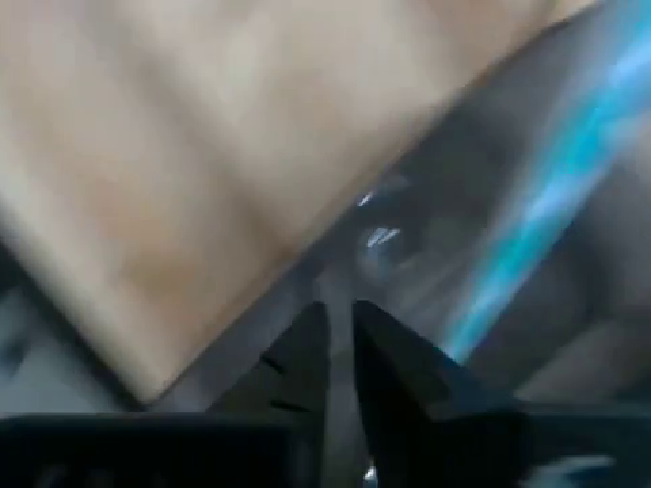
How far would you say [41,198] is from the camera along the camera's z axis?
0.174 meters

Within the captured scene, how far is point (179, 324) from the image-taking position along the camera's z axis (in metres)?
0.190

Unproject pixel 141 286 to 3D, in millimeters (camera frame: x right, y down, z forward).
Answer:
(-80, 18, 185)

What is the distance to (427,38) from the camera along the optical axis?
168 millimetres

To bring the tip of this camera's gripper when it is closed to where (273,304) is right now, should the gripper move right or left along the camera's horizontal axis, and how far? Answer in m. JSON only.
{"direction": "left", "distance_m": 0.027}

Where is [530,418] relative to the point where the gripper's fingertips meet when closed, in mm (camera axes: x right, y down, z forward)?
(13, -4, -72)

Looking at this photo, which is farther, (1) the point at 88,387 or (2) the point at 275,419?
(1) the point at 88,387

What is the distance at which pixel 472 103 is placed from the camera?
0.571ft

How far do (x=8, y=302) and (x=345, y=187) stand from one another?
0.159 meters

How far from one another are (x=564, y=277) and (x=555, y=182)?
0.041 meters

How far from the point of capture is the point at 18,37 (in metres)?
0.159

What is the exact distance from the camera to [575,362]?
0.201m

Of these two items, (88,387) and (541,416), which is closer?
(541,416)

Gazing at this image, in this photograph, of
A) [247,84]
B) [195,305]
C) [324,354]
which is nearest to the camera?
[324,354]

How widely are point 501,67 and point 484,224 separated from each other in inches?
2.40

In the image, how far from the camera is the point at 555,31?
6.68 inches

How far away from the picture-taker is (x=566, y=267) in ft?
0.629

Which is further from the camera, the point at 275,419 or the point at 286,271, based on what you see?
the point at 286,271

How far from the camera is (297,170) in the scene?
177mm

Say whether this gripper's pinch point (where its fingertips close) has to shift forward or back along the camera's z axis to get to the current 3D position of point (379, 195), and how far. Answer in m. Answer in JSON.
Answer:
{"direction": "forward", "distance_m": 0.071}

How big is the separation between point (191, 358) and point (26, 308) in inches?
3.10

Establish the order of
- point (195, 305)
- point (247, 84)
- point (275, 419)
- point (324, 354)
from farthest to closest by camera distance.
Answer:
point (195, 305) → point (247, 84) → point (324, 354) → point (275, 419)

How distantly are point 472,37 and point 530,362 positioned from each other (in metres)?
0.139

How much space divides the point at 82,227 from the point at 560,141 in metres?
0.198

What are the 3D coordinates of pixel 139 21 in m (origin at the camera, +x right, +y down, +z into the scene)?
(-0.070, -0.084, 0.160)

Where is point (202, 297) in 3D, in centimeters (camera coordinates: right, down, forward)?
(-5.3, 2.3, 18.7)

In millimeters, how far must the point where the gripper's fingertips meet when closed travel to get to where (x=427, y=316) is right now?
91
